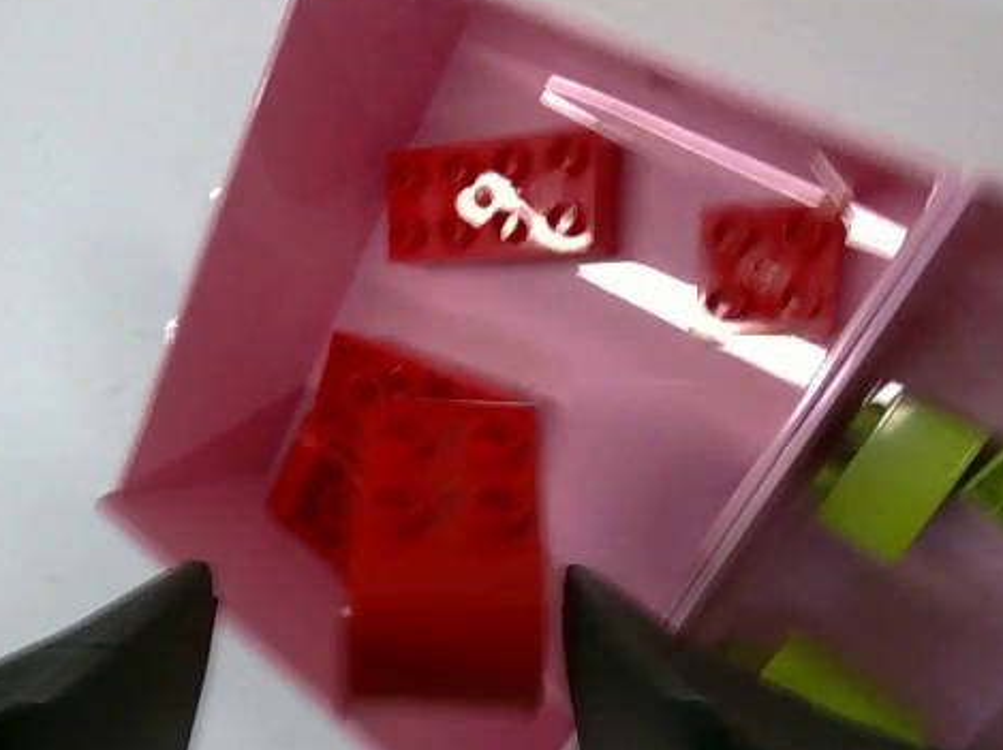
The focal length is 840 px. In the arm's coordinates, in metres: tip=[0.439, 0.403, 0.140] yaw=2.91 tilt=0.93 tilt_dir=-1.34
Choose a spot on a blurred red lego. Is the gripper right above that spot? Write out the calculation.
Blurred red lego: at (441, 545)
Where the gripper would land: (594, 520)
Offset right in the picture ≈ 0.017 m (measured in the arm's xy plane; from this camera angle, the point appears left of the landing spot)
Offset up in the picture ≈ 0.009 m (measured in the arm's xy plane; from this camera angle, the point appears below the landing spot)
Picture right, in the arm's axes = (cos(yaw), sin(yaw)) = (cos(2.91), sin(2.91)) = (-0.973, 0.230)
Picture up, in the arm's axes = (-sin(yaw), cos(yaw)) = (-0.230, -0.973)
Move = offset right × picture right + offset up × picture up = 0.017 × (-0.973, 0.230) + 0.009 × (-0.230, -0.973) = (-0.019, -0.005) m
Goal = tip + move = (0.439, 0.403) + (-0.019, -0.005) = (0.420, 0.398) m
Length of the move = √((-0.019)² + (-0.005)²) = 0.01965 m
Lined up (within 0.02 m)? 0.01965 < 0.02, so yes
